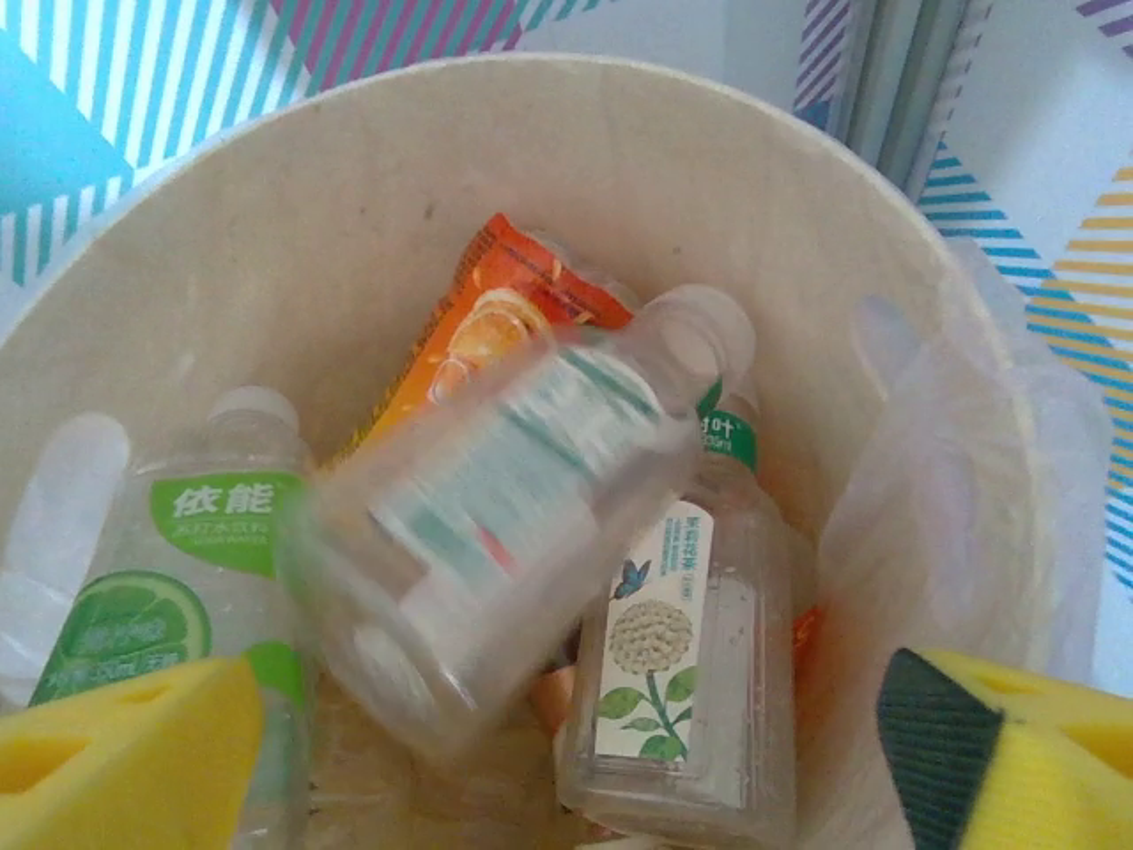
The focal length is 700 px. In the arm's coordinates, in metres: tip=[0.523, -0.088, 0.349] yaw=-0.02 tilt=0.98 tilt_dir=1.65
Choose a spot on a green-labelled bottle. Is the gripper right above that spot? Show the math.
Green-labelled bottle: at (197, 567)
Where the gripper would land: (626, 750)
Gap right in the picture ≈ -0.103 m
Gap up in the picture ≈ 0.041 m
Picture right, in the arm's axes = (cos(yaw), sin(yaw)) = (cos(-0.02), sin(-0.02)) = (1.000, -0.020)
Picture up, in the arm's axes = (-sin(yaw), cos(yaw)) = (0.020, 1.000)
Move = gap right * picture right + gap up * picture up = -0.103 * (1.000, -0.020) + 0.041 * (0.020, 1.000) = (-0.102, 0.043) m
Target = tip + move = (0.523, -0.088) + (-0.102, 0.043) = (0.421, -0.045) m
Distance to move = sqrt((-0.102)^2 + 0.043^2) = 0.111 m
Lined up (within 0.02 m)? 0.111 >= 0.02, so no
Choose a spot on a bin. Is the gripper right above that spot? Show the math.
Bin: at (531, 89)
Where the gripper would land: (626, 750)
Gap right in the picture ≈ -0.014 m
Gap up in the picture ≈ 0.182 m
Picture right, in the arm's axes = (cos(yaw), sin(yaw)) = (cos(-0.02), sin(-0.02)) = (1.000, -0.020)
Picture up, in the arm's axes = (-sin(yaw), cos(yaw)) = (0.020, 1.000)
Move = gap right * picture right + gap up * picture up = -0.014 * (1.000, -0.020) + 0.182 * (0.020, 1.000) = (-0.010, 0.182) m
Target = tip + move = (0.523, -0.088) + (-0.010, 0.182) = (0.513, 0.094) m
Distance to move = sqrt((-0.010)^2 + 0.182^2) = 0.182 m
Lined up (within 0.02 m)? 0.182 >= 0.02, so no
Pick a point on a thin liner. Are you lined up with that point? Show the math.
Thin liner: at (956, 463)
Where the gripper would land: (626, 750)
Gap right in the picture ≈ 0.079 m
Gap up in the picture ≈ 0.051 m
Picture right, in the arm's axes = (cos(yaw), sin(yaw)) = (cos(-0.02), sin(-0.02)) = (1.000, -0.020)
Picture up, in the arm's axes = (-sin(yaw), cos(yaw)) = (0.020, 1.000)
Move = gap right * picture right + gap up * picture up = 0.079 * (1.000, -0.020) + 0.051 * (0.020, 1.000) = (0.080, 0.049) m
Target = tip + move = (0.523, -0.088) + (0.080, 0.049) = (0.603, -0.039) m
Distance to move = sqrt(0.080^2 + 0.049^2) = 0.094 m
Lined up (within 0.02 m)? 0.094 >= 0.02, so no
